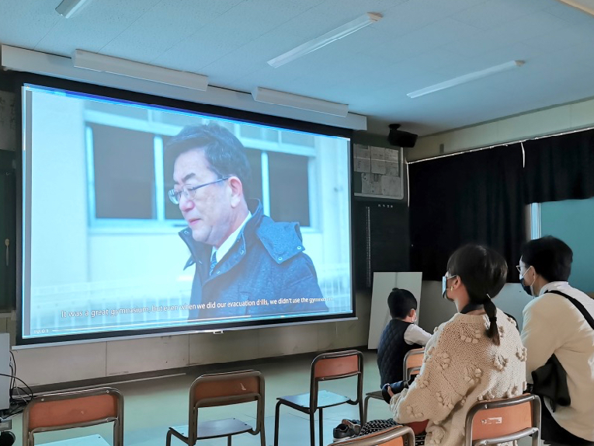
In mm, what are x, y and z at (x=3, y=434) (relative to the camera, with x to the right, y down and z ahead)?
(-1895, 1365, 3371)

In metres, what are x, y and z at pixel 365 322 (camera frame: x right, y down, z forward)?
(0.91, 1.32, 7.19)

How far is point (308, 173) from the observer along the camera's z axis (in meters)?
6.16

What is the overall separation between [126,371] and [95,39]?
120 inches

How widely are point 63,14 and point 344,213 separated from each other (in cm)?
375

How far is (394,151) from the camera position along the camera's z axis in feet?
25.0

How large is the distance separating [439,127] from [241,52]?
138 inches

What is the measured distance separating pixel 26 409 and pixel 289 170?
4305 mm

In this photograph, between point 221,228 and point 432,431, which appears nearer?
point 432,431

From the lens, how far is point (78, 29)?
4.02 m

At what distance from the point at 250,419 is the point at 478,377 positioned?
2.58 metres

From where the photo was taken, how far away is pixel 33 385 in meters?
4.67

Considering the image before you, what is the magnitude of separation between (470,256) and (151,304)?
3.49 metres

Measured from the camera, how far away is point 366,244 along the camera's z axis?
721cm

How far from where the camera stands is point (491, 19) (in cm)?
404

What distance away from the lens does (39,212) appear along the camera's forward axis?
4.31 m

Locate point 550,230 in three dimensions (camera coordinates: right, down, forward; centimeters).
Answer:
(292, 9, 636)

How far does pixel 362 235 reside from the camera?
718 cm

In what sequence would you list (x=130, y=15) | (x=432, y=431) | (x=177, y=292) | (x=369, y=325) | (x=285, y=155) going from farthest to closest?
1. (x=369, y=325)
2. (x=285, y=155)
3. (x=177, y=292)
4. (x=130, y=15)
5. (x=432, y=431)

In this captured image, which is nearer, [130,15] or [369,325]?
[130,15]

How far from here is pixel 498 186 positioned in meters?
6.83

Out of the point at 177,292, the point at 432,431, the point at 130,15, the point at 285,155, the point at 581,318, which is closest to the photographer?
the point at 432,431
